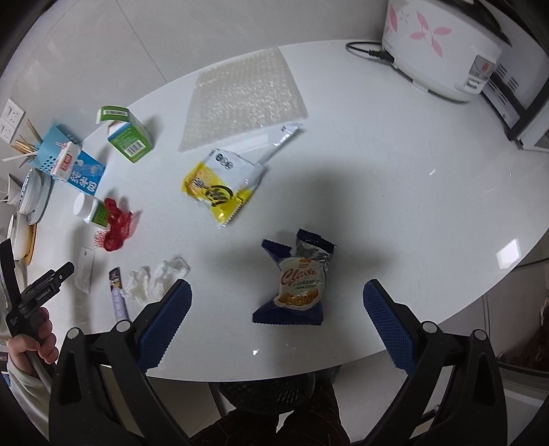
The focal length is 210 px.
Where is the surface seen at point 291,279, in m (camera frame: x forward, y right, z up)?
(0.166, 0.009, -0.044)

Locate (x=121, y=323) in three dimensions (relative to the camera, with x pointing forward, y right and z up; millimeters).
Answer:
(60, -63, -40)

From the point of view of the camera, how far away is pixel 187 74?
1.135ft

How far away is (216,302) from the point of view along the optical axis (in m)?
0.211

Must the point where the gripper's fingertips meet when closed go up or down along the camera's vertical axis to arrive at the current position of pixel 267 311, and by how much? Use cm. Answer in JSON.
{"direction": "down", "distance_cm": 4.2}

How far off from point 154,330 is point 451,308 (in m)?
0.278

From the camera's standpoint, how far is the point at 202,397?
727 mm

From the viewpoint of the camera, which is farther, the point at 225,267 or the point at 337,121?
the point at 337,121

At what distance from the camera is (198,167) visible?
0.246 metres

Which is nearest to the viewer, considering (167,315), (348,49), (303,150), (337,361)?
(167,315)

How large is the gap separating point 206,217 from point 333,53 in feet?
1.290

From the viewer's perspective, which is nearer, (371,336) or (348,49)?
(371,336)

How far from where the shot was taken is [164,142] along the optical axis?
0.954ft

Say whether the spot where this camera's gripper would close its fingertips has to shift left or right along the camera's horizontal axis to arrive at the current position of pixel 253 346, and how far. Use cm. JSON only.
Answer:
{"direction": "left", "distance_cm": 2.9}

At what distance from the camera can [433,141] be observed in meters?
0.232

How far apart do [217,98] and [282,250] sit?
0.927 feet

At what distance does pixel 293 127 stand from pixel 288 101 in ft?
0.255

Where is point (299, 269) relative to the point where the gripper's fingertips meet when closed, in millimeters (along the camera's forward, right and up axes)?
(38, 14, 0)

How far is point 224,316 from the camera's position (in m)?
0.206

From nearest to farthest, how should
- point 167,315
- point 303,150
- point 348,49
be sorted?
point 167,315, point 303,150, point 348,49

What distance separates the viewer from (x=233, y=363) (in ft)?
0.622

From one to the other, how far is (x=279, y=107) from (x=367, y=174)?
0.157 m

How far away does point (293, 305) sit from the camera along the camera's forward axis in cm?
17.0

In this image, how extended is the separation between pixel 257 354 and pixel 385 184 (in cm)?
23.7

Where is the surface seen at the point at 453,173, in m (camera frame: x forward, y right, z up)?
(0.216, 0.242, 0.070)

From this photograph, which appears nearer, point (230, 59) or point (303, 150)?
point (303, 150)

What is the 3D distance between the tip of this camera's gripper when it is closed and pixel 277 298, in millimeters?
43
